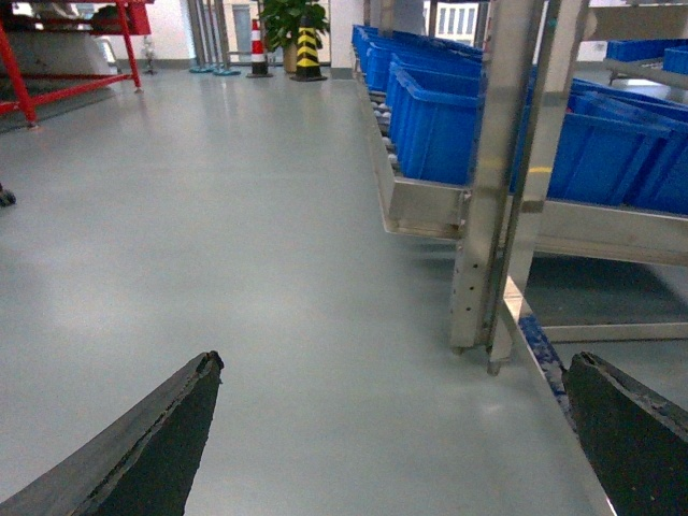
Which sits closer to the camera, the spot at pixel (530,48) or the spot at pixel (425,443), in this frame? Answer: the spot at pixel (530,48)
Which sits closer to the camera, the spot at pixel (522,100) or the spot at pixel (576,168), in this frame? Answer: the spot at pixel (522,100)
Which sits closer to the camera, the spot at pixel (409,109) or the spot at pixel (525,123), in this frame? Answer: the spot at pixel (525,123)
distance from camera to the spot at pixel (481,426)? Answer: ~765 mm
